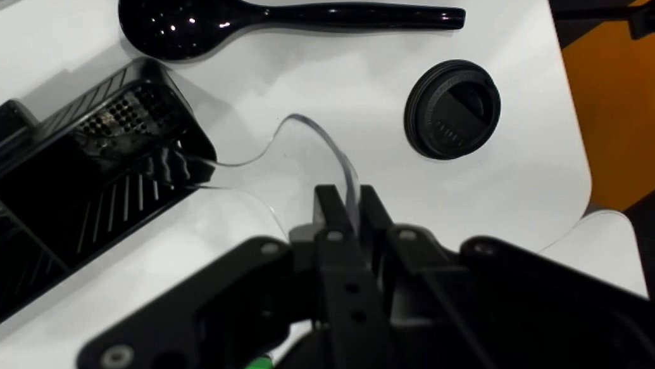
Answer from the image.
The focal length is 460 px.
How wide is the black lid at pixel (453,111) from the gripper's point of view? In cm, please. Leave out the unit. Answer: 7.5
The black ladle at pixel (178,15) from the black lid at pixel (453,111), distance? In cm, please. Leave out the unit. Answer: 21.8
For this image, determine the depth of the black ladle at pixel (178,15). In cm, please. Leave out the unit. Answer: 29.0
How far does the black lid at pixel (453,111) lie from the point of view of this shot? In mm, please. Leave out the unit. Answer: 359
